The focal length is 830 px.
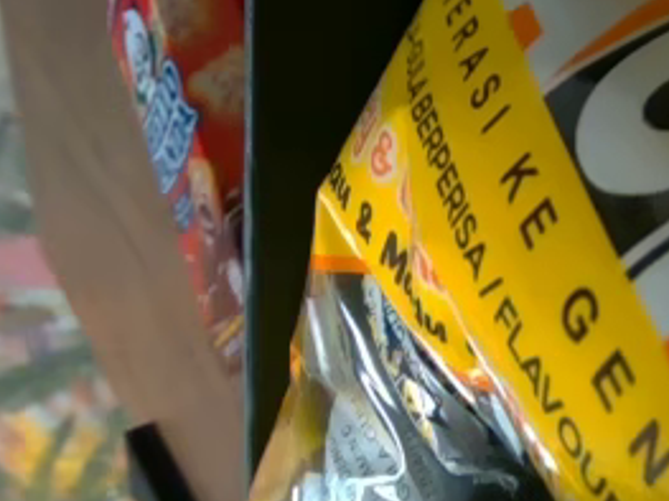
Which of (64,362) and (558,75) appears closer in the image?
(558,75)

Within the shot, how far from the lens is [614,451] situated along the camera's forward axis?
7.1cm

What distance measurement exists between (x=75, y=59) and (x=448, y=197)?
1.690 ft

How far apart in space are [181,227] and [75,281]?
514 mm

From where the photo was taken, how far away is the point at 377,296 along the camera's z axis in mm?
100

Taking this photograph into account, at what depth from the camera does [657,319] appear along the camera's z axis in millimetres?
69

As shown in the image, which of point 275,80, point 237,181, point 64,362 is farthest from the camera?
point 64,362

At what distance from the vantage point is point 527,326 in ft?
0.257

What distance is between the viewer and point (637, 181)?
0.072 meters

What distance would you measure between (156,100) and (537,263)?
215 mm

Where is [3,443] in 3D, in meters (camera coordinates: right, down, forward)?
(-0.496, 0.298, 1.407)

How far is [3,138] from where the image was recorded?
3.720 feet

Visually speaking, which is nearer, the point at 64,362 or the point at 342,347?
the point at 342,347

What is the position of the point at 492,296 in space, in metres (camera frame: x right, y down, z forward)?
(0.016, 0.005, 0.082)

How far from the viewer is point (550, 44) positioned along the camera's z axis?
82mm

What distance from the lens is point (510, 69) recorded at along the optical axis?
0.085m

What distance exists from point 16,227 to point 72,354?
25.1 cm

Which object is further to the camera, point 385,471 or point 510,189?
point 385,471

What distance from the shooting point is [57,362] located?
53.81 inches

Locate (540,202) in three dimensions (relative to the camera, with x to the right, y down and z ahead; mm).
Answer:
(20, -5, 79)

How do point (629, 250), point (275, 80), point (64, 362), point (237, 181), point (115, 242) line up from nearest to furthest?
point (629, 250)
point (275, 80)
point (237, 181)
point (115, 242)
point (64, 362)

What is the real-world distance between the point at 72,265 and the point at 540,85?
721mm
